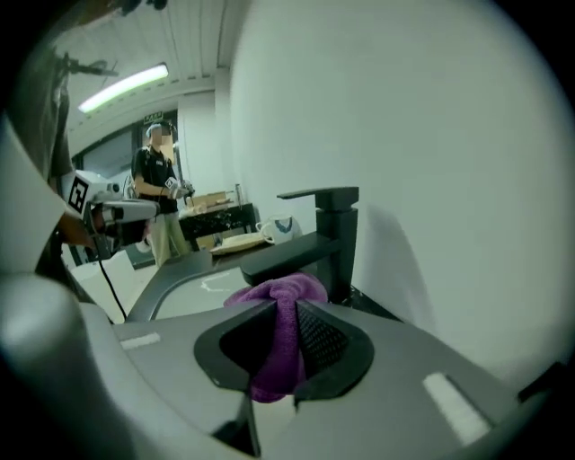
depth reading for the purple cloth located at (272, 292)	10.5cm
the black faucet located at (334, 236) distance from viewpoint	15.7cm
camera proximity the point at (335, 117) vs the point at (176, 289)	the point at (335, 117)
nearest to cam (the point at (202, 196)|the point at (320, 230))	the point at (320, 230)
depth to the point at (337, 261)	16.6cm
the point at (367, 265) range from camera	20.0cm
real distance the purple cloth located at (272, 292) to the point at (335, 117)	26.7cm
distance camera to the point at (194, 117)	143.5cm
